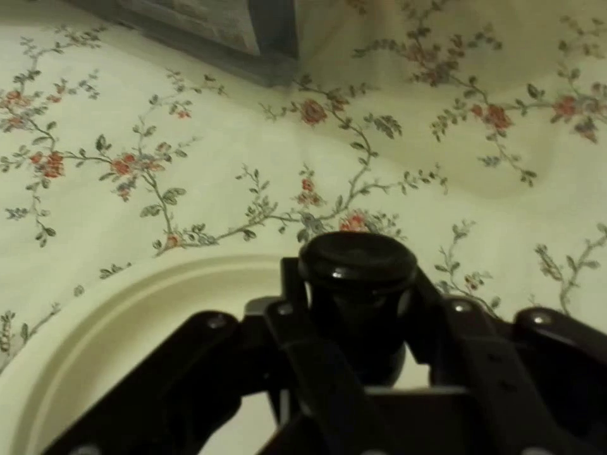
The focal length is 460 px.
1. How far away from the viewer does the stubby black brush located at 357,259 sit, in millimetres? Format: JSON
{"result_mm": 143}
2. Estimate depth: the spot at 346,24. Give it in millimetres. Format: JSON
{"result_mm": 413}
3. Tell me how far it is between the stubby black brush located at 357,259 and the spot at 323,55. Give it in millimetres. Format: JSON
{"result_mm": 295}
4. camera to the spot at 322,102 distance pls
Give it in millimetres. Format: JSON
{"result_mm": 366}
